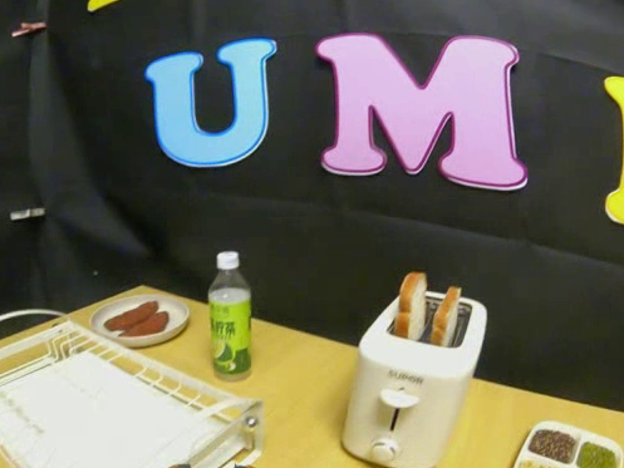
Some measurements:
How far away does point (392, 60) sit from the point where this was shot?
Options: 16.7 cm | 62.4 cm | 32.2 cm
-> 62.4 cm
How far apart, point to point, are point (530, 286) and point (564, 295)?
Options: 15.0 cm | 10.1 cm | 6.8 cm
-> 6.8 cm
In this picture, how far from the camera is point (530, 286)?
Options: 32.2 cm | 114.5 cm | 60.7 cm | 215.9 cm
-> 60.7 cm
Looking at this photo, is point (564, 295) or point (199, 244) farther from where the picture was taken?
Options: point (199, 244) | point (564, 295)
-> point (199, 244)
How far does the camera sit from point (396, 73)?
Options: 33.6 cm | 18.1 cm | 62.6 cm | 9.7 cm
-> 62.6 cm
